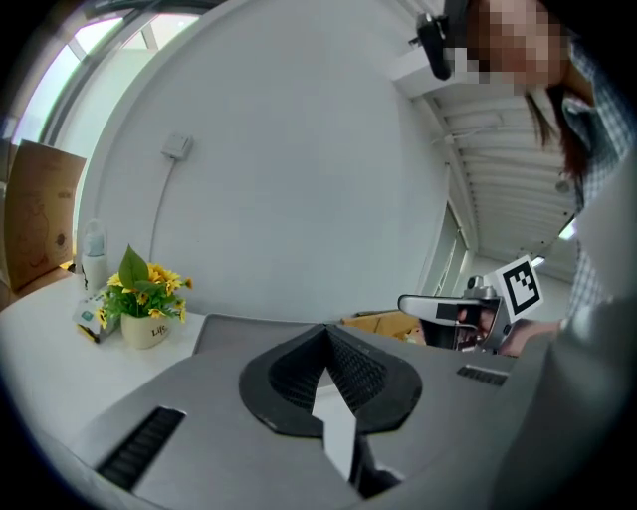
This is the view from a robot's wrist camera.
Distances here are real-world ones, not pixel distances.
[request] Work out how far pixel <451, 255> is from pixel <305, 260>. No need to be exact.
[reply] Estimated: 352 cm.
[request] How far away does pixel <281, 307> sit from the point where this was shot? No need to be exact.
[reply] 66 cm or so.
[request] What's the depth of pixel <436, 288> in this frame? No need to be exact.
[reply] About 257 cm.
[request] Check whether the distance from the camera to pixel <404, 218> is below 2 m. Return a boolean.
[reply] true
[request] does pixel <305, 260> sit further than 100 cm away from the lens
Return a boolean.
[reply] false
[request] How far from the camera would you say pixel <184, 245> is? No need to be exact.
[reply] 42 cm or so.
